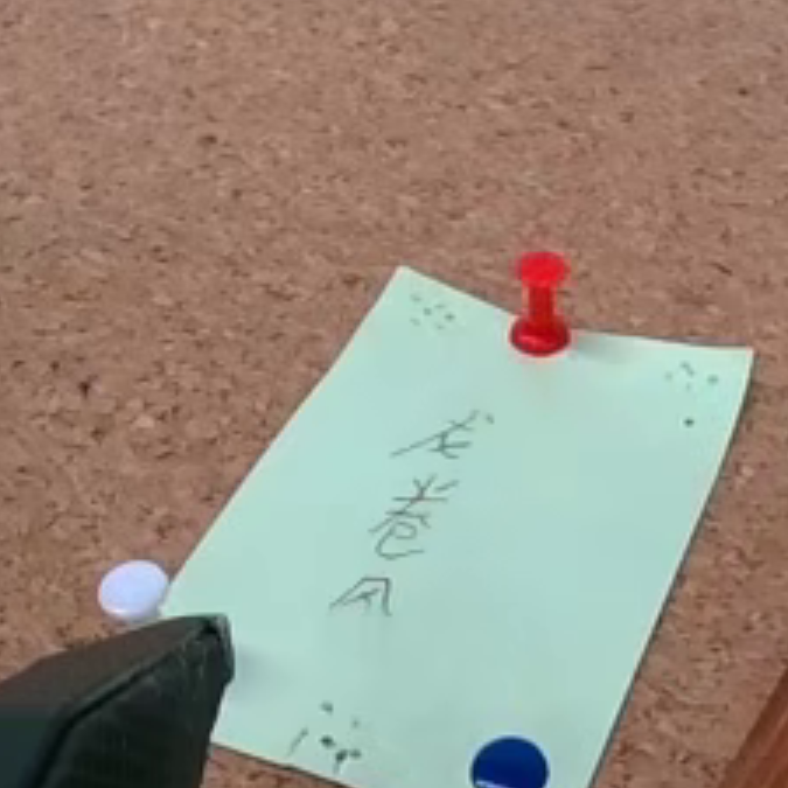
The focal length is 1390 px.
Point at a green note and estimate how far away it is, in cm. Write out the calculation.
Position in the image: (443, 565)
Endpoints: (263, 457), (656, 618)
Apparent size = √((656 - 263)² + (618 - 457)²) = 425 px
Actual size ≈ 5.0 cm
Depth = focal length · actual size / apparent size = 1390 · 5.0 / 425 = 16.4 cm
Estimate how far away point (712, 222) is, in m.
0.20
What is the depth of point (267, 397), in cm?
17.0
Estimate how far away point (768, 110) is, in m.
0.23
